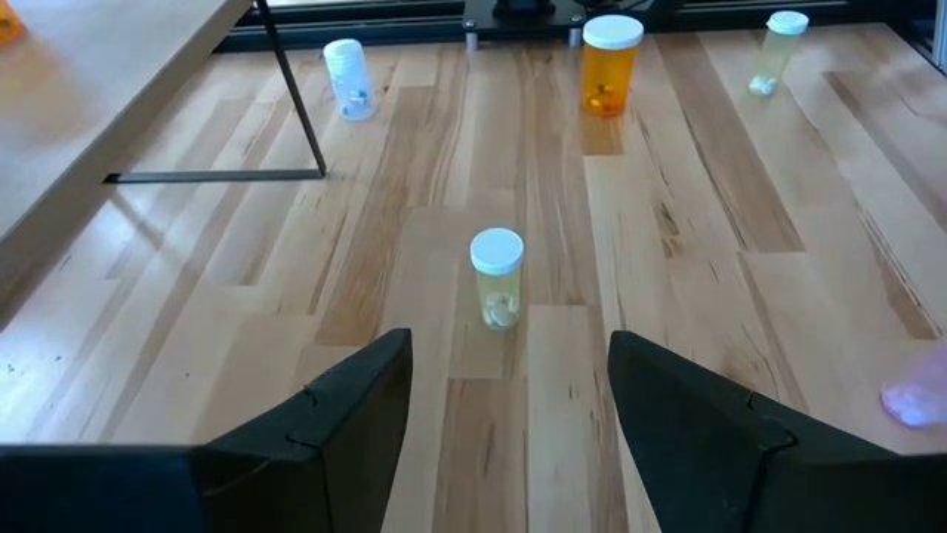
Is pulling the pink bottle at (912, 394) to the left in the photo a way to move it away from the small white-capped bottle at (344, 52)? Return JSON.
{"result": "no"}
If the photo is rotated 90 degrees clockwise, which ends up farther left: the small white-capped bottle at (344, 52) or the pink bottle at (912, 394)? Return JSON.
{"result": "the pink bottle"}
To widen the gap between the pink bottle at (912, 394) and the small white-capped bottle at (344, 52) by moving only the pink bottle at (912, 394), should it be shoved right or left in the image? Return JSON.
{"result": "right"}
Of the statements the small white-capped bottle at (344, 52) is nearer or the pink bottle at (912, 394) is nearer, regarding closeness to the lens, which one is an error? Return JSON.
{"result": "the small white-capped bottle is nearer"}
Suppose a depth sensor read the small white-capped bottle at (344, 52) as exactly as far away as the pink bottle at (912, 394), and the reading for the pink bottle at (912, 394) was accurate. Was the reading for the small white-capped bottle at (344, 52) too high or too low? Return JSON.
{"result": "too low"}
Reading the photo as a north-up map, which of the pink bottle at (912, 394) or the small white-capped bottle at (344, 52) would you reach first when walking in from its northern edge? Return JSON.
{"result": "the small white-capped bottle"}
